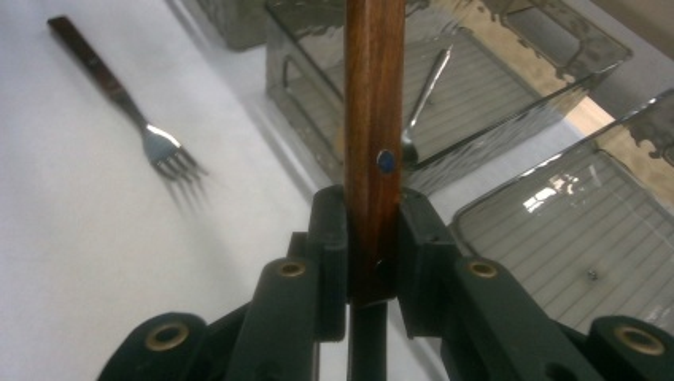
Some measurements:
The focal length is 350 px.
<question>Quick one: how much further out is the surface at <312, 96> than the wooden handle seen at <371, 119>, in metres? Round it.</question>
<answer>It's 0.15 m farther away.</answer>
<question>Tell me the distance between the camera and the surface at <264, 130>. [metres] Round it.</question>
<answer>Roughly 0.27 m from the viewpoint.</answer>
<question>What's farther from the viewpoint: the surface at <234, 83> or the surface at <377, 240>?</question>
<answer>Probably the surface at <234, 83>.</answer>
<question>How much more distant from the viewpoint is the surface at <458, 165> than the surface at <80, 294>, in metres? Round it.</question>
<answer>The gap is 0.05 m.</answer>
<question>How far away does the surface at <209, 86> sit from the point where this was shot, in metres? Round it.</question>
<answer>The surface at <209, 86> sits about 0.28 m away.</answer>
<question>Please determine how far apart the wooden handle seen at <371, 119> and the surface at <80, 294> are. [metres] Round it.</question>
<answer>Estimated: 0.20 m.</answer>
